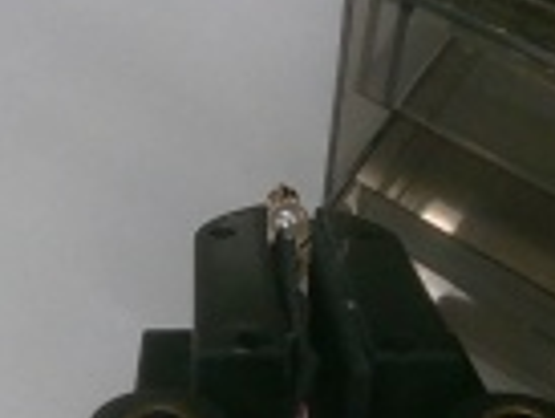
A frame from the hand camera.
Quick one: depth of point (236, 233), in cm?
10.2 cm
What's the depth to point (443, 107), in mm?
157 mm
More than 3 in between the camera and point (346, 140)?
yep
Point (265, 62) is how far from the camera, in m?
0.260 m
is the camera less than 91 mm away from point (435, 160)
nope
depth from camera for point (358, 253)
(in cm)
9.5 cm
